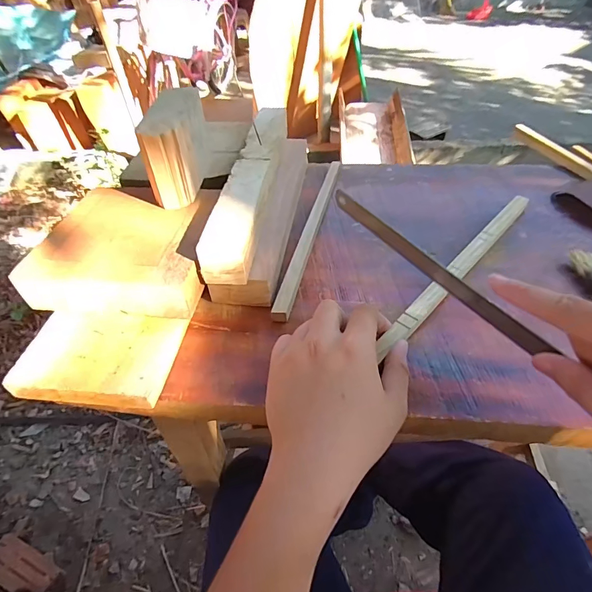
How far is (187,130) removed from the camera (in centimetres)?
35.3

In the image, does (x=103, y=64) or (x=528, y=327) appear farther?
(x=103, y=64)

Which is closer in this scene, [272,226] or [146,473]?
[272,226]

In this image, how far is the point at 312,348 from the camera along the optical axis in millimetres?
262

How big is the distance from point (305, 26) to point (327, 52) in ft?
0.56

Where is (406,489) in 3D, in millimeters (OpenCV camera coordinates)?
(192, 336, 650)

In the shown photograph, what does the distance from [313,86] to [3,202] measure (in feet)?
6.31

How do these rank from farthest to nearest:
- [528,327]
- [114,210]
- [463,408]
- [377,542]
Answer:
[377,542]
[114,210]
[463,408]
[528,327]

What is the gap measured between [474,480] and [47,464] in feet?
3.88

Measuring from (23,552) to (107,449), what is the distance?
0.974 feet

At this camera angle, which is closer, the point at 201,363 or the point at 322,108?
the point at 201,363

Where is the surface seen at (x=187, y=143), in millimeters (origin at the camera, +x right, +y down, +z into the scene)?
(-103, -144, 355)

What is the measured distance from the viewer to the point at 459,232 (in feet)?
1.39

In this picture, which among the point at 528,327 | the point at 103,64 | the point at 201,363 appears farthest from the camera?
the point at 103,64

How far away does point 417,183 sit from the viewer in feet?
1.68

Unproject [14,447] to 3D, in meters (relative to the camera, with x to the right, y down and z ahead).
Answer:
(-0.875, 0.471, 1.167)

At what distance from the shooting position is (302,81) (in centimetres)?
229.1

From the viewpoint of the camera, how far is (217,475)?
51.6 centimetres

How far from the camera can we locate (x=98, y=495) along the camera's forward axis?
3.480ft

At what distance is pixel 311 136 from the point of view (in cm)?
246.8

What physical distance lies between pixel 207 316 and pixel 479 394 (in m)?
0.24

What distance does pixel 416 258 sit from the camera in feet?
0.94

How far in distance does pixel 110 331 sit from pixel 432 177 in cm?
44.9
